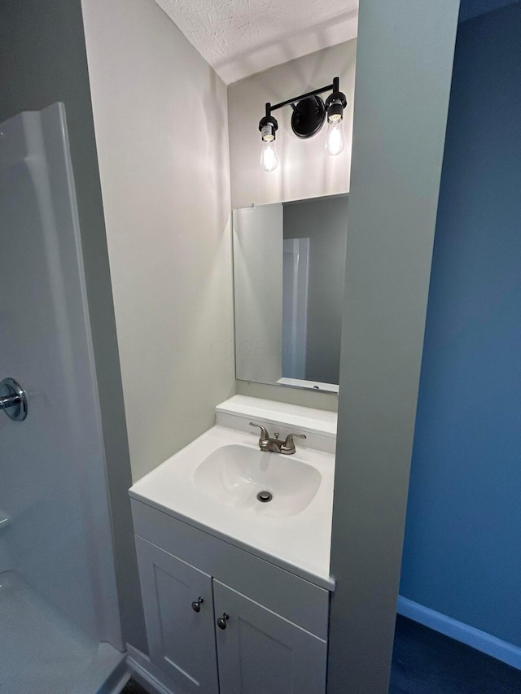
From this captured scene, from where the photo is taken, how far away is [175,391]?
3.54 feet

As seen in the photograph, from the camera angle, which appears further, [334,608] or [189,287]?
[189,287]

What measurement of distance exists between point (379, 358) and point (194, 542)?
0.75 meters

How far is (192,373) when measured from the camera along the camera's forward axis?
3.82ft

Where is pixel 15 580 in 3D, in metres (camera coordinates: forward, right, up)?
(1.45, -1.25, -1.19)

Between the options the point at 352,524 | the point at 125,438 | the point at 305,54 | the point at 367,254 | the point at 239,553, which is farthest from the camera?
the point at 305,54

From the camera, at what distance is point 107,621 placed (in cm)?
112

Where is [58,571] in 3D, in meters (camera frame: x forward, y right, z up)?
(1.20, -0.86, -0.96)

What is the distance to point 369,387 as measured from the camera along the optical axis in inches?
20.5

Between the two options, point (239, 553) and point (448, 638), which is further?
point (448, 638)

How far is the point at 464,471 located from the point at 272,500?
2.47 ft

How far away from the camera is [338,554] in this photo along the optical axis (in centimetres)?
63

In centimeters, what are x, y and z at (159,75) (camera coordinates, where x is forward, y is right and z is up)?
(91, -32, 88)

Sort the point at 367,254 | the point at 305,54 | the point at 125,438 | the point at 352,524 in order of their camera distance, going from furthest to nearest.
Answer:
the point at 305,54 → the point at 125,438 → the point at 352,524 → the point at 367,254

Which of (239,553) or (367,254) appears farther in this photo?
(239,553)

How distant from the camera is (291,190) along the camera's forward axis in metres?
1.19

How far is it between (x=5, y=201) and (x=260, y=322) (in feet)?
3.34

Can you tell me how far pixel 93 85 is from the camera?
720 millimetres

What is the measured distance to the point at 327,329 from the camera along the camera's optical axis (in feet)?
3.92

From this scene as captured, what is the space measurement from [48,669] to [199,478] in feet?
3.29

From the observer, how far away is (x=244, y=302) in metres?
1.37

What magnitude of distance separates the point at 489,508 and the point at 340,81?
1.69 m

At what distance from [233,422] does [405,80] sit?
1.20m
